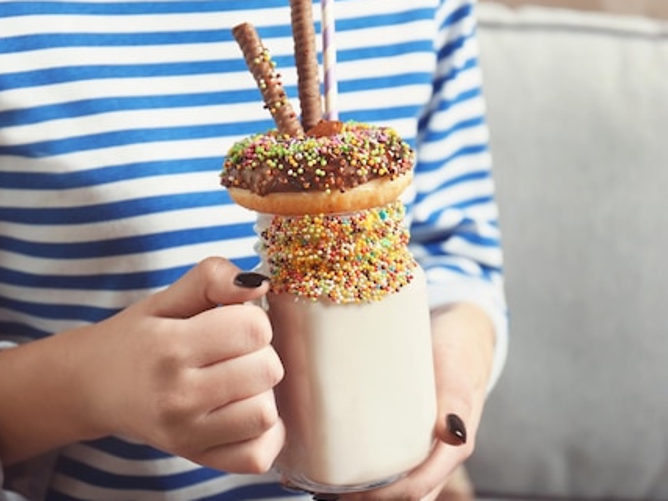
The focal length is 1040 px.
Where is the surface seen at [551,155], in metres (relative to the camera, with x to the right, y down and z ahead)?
(0.27, -0.12, 1.26)

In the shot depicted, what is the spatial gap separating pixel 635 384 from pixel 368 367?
75 cm

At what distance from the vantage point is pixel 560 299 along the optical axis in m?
1.27

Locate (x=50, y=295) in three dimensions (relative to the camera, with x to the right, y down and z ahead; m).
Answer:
(-0.20, 0.03, 0.75)

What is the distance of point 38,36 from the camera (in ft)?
2.34

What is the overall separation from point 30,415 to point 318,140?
0.28 meters

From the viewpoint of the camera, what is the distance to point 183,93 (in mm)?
740

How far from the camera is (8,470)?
75 cm

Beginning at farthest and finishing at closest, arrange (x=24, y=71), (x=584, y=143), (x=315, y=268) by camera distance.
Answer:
(x=584, y=143)
(x=24, y=71)
(x=315, y=268)

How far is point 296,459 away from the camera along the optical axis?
24.4 inches

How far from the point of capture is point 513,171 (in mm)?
1268

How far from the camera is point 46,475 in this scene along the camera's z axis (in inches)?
29.9

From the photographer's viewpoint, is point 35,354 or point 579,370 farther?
point 579,370

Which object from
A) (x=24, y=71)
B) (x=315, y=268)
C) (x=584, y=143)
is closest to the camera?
(x=315, y=268)

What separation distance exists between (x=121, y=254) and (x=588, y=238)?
0.70 metres

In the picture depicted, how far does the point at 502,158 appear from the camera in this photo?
127cm

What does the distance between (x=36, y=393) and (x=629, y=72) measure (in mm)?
862

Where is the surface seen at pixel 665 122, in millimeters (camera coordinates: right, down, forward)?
(398, -153, 1232)

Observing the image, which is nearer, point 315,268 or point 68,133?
point 315,268

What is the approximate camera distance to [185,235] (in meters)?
0.73

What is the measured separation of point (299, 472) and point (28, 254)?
26 centimetres

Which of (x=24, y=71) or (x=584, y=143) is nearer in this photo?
(x=24, y=71)

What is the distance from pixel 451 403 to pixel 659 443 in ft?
2.21
